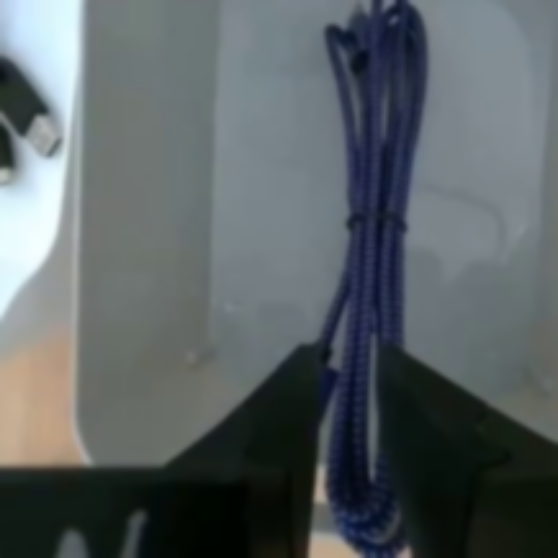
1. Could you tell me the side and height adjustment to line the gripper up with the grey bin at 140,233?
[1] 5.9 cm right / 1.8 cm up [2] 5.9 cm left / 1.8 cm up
[2] 5.9 cm left / 1.8 cm up
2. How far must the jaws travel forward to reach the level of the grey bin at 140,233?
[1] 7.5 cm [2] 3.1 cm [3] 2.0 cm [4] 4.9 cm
[4] 4.9 cm
